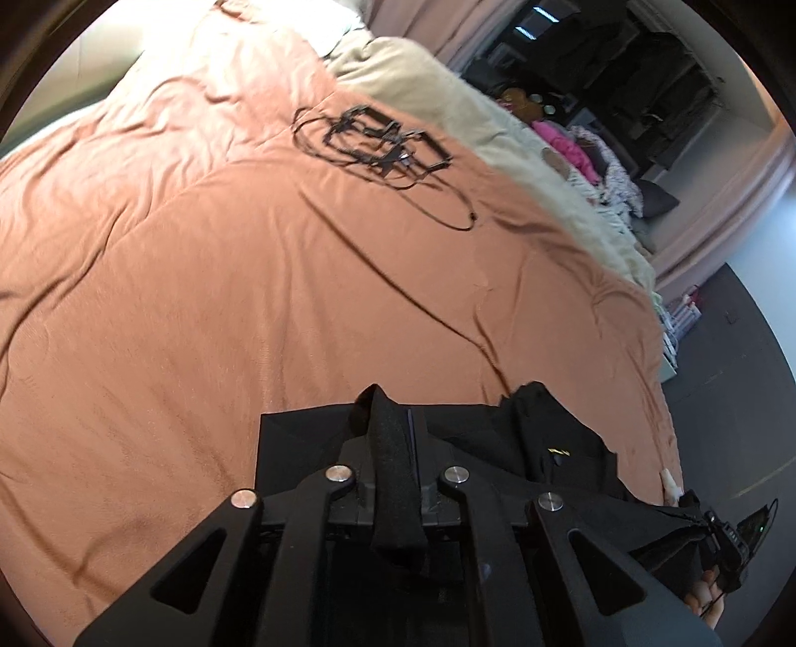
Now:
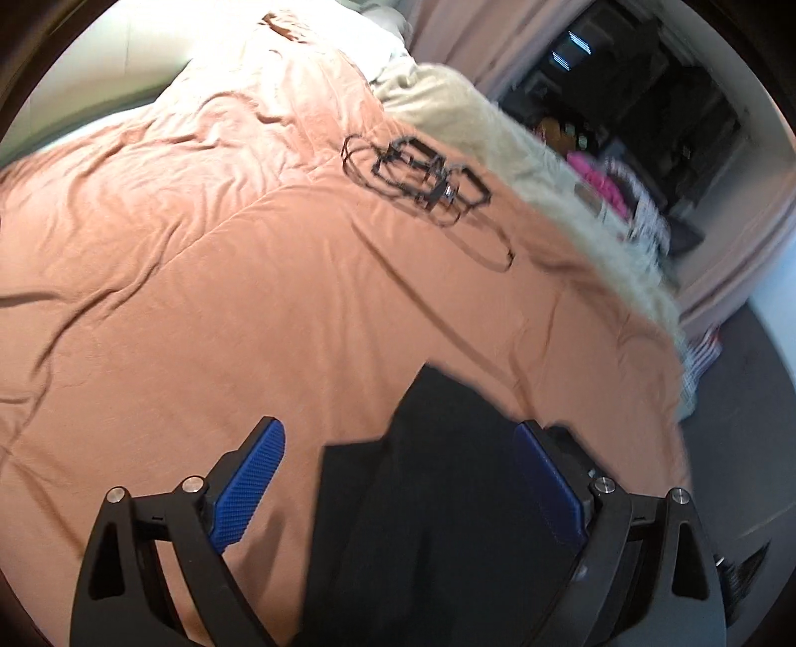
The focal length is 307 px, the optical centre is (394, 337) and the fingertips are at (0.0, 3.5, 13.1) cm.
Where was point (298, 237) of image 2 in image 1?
[243, 208]
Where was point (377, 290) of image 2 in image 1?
[324, 254]
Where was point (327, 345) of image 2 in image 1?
[268, 311]
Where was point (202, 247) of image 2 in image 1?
[146, 227]
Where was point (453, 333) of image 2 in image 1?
[409, 294]
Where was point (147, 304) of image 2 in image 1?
[92, 289]
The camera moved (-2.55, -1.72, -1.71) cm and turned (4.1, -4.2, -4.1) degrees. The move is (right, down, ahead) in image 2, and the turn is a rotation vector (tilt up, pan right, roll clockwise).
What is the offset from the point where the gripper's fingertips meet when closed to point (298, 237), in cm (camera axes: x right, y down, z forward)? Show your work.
In image 1: (243, 208)
Lens distortion: too large to triangulate
Depth ≈ 31.7 cm
Right of the camera ≈ -10.6 cm
Down from the camera ≈ -11.1 cm
From the fingertips = (right, down, depth) − fingertips = (-10.6, -11.1, 31.7) − (0.0, 3.5, 13.1) = (-10.6, -14.6, 18.6) cm
Between the fingers? no
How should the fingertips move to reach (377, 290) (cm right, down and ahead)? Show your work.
In image 1: (324, 254)
Lens distortion: too large to triangulate
Depth ≈ 32.8 cm
Right of the camera = (x − centre x) × depth ÷ focal length = (377 − 394) × 32.8 ÷ 307 = -1.8 cm
Down from the camera = (y − centre y) × depth ÷ focal length = (290 − 337) × 32.8 ÷ 307 = -5.0 cm
From the fingertips = (right, down, depth) − fingertips = (-1.8, -5.0, 32.8) − (0.0, 3.5, 13.1) = (-1.8, -8.5, 19.7) cm
Between the fingers? no
